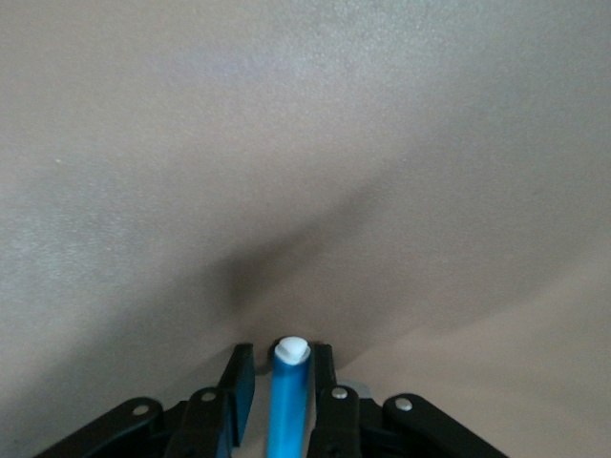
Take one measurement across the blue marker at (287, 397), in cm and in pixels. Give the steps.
Actual span ~ 1.4 cm
Opposite edges: (272, 396), (307, 399)
Apparent span = sqrt((307 - 272)**2 + (399 - 396)**2) = 35 px
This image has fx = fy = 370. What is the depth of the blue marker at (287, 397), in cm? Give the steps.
Depth = focal length * actual span / apparent span = 370 * 1.4 / 35 = 14.8 cm
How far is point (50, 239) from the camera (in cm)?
14.2
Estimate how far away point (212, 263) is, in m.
0.15
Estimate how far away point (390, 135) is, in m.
0.14
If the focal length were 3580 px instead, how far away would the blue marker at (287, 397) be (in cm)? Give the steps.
Depth = focal length * actual span / apparent span = 3580 * 1.4 / 35 = 143.2 cm
